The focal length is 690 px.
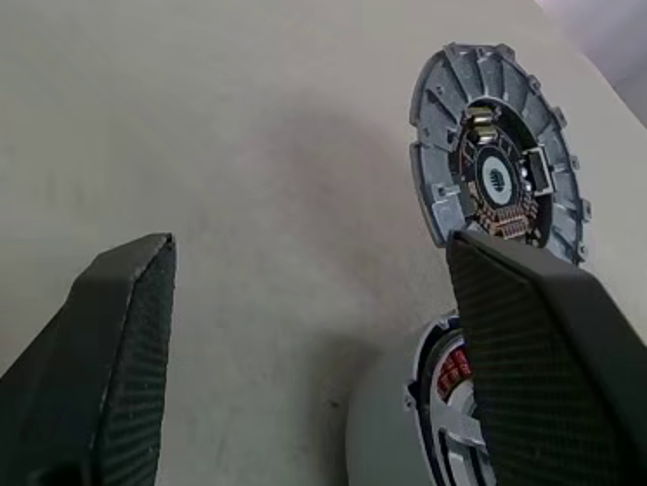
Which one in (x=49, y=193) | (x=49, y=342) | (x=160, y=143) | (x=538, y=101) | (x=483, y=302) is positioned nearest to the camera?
(x=49, y=342)

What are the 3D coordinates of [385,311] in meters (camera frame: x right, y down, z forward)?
(0.020, 0.022, 0.225)

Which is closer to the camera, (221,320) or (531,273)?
(531,273)

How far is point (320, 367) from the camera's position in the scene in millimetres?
191

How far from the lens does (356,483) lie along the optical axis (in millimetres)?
162

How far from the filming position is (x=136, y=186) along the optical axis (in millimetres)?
182

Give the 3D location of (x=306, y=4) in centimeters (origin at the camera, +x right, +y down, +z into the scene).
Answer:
(-0.8, -11.5, 32.0)

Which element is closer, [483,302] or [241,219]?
[483,302]

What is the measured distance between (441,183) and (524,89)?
0.250 ft

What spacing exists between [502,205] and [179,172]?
109 mm

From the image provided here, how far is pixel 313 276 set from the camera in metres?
0.211

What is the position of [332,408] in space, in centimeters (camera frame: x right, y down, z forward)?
(0.2, 4.4, 18.4)

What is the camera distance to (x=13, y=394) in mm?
65

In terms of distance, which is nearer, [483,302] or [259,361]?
[483,302]

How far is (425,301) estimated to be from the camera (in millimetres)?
241

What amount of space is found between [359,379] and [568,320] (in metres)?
0.127

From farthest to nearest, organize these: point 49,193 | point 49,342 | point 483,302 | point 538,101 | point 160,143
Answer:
point 538,101, point 160,143, point 49,193, point 483,302, point 49,342

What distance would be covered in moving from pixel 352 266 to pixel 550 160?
0.286 feet

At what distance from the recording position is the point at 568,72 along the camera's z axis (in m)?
0.608

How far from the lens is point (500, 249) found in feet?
0.313

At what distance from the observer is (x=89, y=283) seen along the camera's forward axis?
0.079 meters

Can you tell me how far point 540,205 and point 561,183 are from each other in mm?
16

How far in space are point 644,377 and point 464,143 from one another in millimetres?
166
